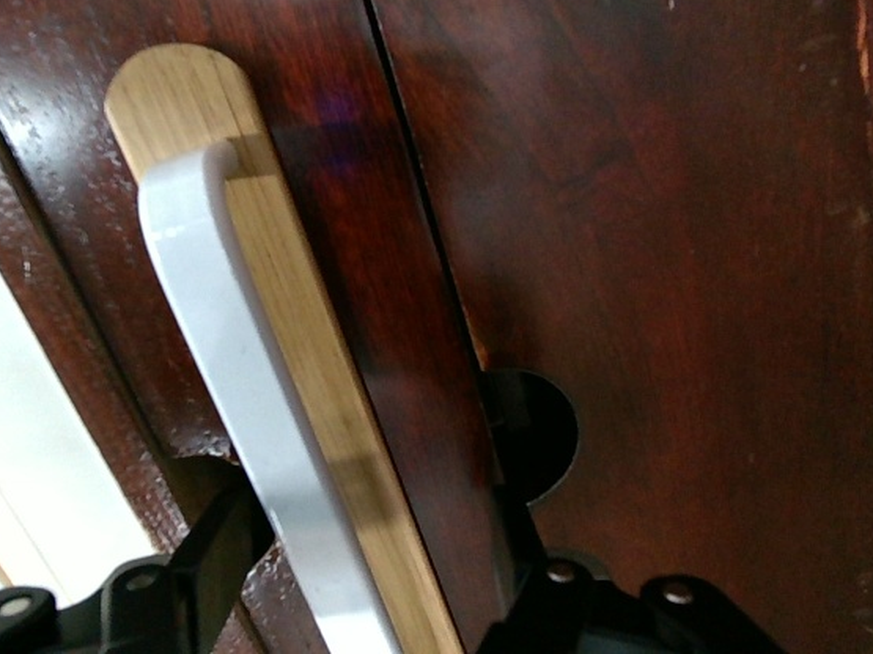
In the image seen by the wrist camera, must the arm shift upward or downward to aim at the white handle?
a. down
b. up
b
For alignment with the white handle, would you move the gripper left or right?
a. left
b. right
a
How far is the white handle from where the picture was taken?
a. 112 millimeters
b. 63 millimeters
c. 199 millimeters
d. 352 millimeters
a
